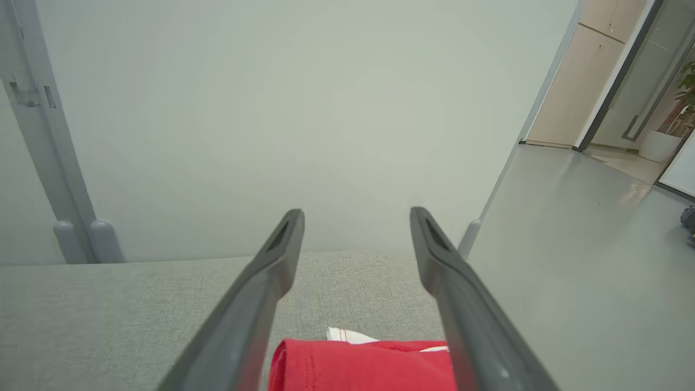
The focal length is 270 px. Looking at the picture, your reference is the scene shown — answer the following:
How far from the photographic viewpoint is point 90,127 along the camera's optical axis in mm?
450

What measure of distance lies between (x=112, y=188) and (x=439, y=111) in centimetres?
69.6

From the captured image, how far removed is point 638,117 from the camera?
2.81 meters

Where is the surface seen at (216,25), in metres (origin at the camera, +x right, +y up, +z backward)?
(-0.212, 0.274, -0.426)

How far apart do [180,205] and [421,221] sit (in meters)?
0.59

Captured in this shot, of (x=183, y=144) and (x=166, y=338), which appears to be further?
(x=183, y=144)

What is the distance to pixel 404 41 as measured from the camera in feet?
1.68

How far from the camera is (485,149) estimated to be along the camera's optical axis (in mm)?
692

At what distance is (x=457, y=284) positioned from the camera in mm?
72

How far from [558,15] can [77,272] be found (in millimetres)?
961

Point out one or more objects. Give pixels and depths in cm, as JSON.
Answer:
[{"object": "garment", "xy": [364, 367], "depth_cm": 17.8}]

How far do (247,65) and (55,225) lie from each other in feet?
1.67

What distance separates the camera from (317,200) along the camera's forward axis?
0.63 meters

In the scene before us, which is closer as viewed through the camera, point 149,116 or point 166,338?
point 166,338

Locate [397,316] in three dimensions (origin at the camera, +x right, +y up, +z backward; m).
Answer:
(0.059, -0.143, -0.311)

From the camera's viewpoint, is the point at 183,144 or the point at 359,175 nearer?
the point at 183,144

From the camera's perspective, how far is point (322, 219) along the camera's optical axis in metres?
0.66

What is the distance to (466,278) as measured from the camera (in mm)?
73
